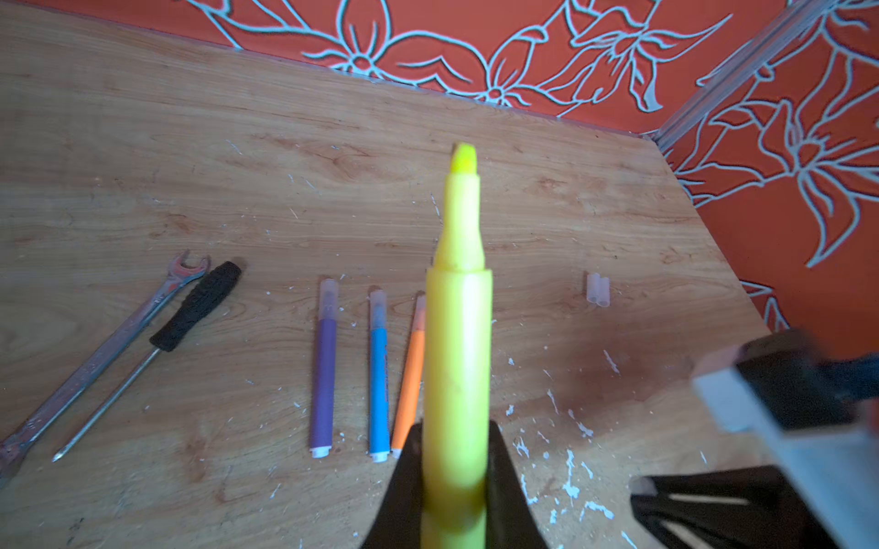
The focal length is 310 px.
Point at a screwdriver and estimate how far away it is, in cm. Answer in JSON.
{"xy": [218, 282], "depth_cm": 25.0}
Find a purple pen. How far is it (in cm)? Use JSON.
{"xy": [325, 363], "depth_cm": 25.4}
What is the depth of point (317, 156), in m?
0.360
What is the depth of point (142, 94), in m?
0.319
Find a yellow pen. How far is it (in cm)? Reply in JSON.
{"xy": [459, 277], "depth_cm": 6.5}
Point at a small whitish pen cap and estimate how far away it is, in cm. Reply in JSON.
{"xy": [328, 287], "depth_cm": 28.6}
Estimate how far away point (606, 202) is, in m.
0.521
